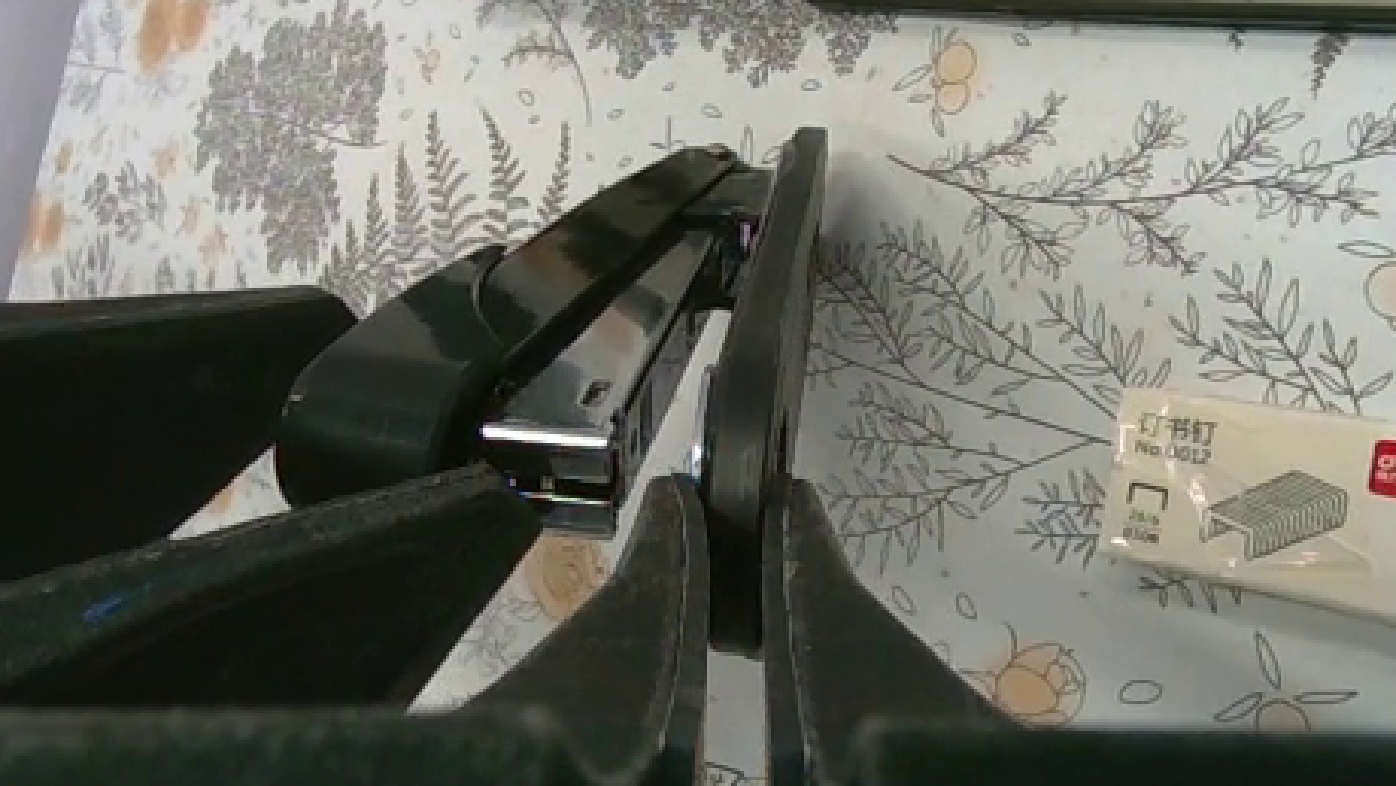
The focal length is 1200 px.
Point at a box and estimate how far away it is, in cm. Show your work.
Position in the image: (1339, 511)
Endpoints: (1275, 594), (1302, 411)
Size in the image = √((1302 - 1275)² + (594 - 411)²) = 185 px
True size ≈ 3.0 cm
Depth = focal length × true size / size in the image = 1200 × 3.0 / 185 = 19.5 cm
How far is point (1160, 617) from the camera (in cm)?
21.9
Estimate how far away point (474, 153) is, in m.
0.38
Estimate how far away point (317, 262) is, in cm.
43.9
